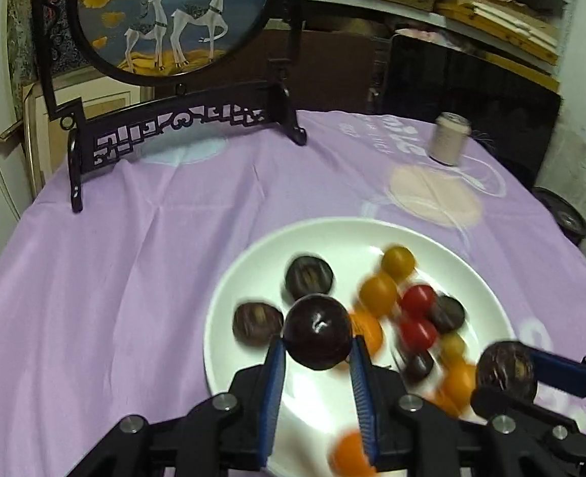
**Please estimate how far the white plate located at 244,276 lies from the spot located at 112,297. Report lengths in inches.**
5.3

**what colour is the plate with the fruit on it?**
the plate is white.

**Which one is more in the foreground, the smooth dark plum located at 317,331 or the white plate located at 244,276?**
smooth dark plum

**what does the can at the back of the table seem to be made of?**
metal

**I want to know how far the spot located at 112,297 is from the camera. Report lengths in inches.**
10.1

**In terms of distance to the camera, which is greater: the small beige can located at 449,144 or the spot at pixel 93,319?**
small beige can located at 449,144

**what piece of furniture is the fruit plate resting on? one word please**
table

